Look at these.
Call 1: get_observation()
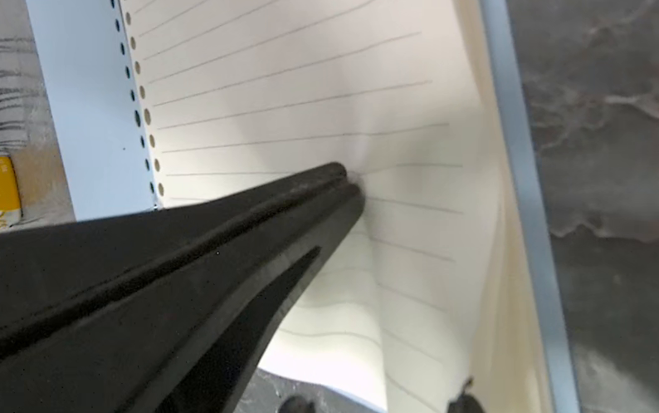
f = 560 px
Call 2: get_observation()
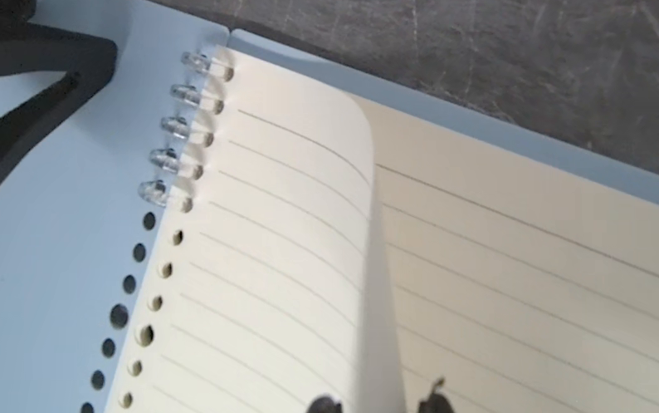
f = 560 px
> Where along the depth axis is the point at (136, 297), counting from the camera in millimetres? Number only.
186
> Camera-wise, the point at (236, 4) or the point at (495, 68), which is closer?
point at (495, 68)
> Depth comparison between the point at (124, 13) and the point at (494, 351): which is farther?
point at (124, 13)
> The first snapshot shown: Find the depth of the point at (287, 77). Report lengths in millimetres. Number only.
145
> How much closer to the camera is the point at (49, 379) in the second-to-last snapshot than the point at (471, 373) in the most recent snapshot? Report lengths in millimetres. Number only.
54
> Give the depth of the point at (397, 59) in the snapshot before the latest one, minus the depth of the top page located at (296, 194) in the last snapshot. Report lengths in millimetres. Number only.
-53
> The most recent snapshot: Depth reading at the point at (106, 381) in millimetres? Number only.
190
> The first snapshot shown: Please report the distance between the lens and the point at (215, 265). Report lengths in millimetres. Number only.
112
